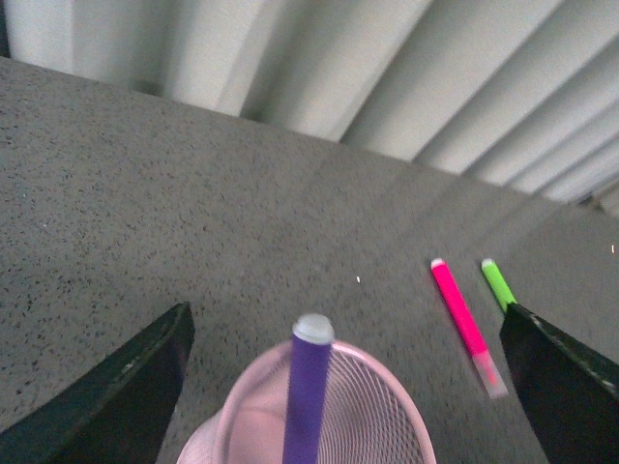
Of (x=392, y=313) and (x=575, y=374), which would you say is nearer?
(x=575, y=374)

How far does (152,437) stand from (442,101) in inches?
18.45

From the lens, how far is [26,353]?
194mm

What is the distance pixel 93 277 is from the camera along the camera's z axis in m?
0.234

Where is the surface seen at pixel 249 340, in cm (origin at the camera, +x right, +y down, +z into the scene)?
(-4.0, 6.9, 25.7)

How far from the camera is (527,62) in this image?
0.447 metres

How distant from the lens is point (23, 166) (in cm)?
25.8

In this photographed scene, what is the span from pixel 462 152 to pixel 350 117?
0.675 ft

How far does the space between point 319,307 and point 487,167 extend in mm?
447

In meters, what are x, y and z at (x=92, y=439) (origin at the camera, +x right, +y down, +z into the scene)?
(-0.035, 0.032, 0.061)

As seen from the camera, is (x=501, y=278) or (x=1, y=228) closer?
(x=1, y=228)

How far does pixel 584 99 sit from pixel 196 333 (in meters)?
0.591

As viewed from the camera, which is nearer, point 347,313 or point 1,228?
point 1,228

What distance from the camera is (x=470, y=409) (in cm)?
31.4

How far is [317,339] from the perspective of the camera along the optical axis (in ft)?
0.450

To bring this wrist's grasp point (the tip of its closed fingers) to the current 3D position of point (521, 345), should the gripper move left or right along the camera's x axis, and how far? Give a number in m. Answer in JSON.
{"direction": "right", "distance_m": 0.042}

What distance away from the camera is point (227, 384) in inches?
9.19

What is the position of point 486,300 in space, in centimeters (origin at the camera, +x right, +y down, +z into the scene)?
(19.3, 6.8, 42.1)

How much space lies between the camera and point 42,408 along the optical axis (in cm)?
6.4

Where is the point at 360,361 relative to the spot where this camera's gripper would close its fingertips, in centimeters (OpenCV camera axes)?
(1.1, 2.8, 5.2)

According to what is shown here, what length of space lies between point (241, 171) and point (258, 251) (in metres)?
0.091

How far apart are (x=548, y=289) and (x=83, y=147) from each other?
0.547m

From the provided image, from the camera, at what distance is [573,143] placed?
61.0 centimetres

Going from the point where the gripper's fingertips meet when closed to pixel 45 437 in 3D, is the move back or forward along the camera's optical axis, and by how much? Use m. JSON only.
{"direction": "back", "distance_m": 0.044}

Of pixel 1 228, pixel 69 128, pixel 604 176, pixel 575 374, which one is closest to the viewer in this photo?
pixel 575 374

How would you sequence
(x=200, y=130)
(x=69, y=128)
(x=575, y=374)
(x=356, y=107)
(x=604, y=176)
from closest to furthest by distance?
(x=575, y=374) < (x=69, y=128) < (x=200, y=130) < (x=356, y=107) < (x=604, y=176)

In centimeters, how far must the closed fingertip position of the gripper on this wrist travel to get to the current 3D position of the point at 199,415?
15.5
